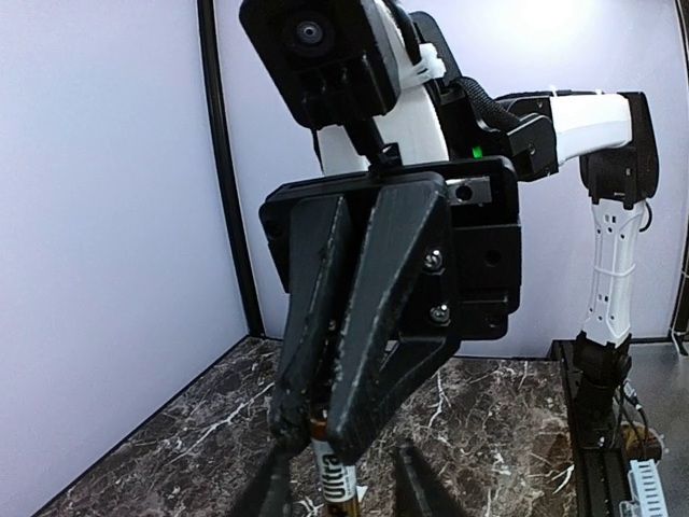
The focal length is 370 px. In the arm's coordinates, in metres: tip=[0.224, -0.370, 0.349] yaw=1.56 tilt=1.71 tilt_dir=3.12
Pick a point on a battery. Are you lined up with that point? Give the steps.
Battery: pixel (336, 476)
Where the gripper would land if lowered vertically: (344, 456)
Gap right in the picture: about -0.002 m
Gap up in the picture: about -0.006 m
Picture right, in the arm's axes = (cos(yaw), sin(yaw)) = (cos(1.56), sin(1.56)) = (0.011, 1.000)
Picture up, in the arm's axes = (-sin(yaw), cos(yaw)) = (-1.000, 0.011)
Move = gap right * picture right + gap up * picture up = -0.002 * (0.011, 1.000) + (-0.006) * (-1.000, 0.011) = (0.006, -0.002) m
Goal = tip + move = (0.224, -0.370) + (0.006, -0.002) = (0.230, -0.372) m
Distance to move = sqrt(0.006^2 + (-0.002)^2) = 0.006 m
Lined up (within 0.02 m)? 0.006 < 0.02, so yes
